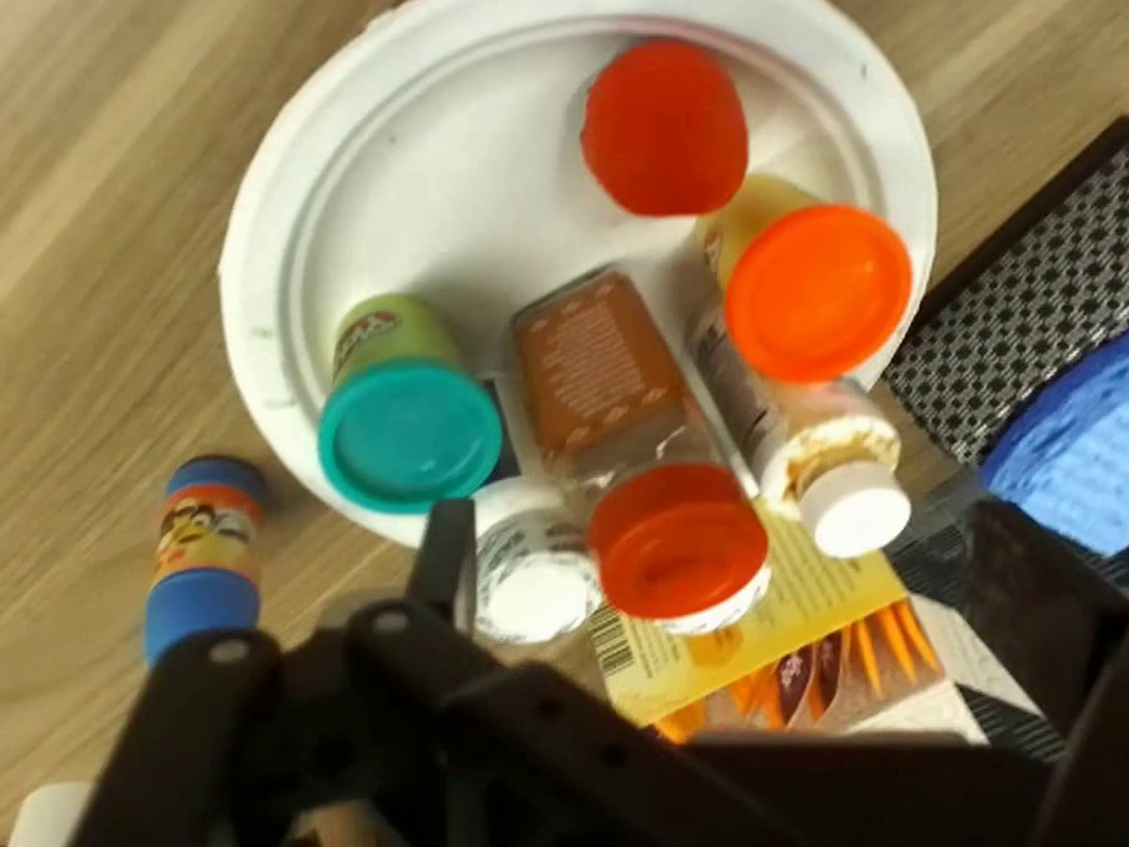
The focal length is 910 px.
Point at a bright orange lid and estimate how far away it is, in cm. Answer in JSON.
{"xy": [819, 292], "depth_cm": 24.3}
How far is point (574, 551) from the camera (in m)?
0.249
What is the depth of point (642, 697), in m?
0.322
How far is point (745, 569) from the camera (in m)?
0.228
